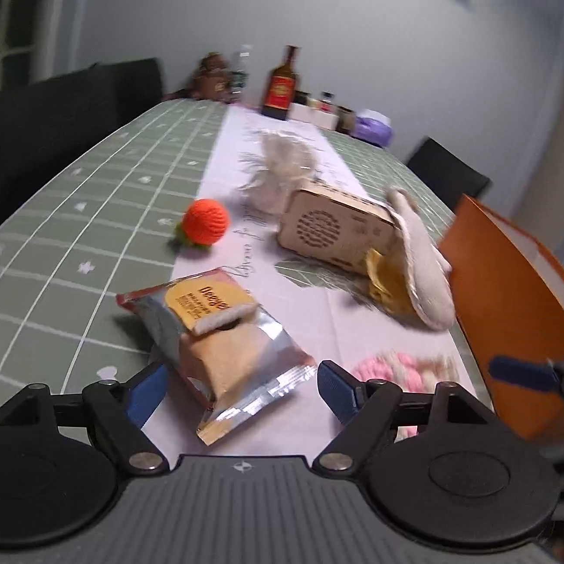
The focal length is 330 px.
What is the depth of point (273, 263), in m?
0.32
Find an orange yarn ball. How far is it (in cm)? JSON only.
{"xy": [205, 220], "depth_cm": 28.0}
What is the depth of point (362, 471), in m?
0.06
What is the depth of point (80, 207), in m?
0.32
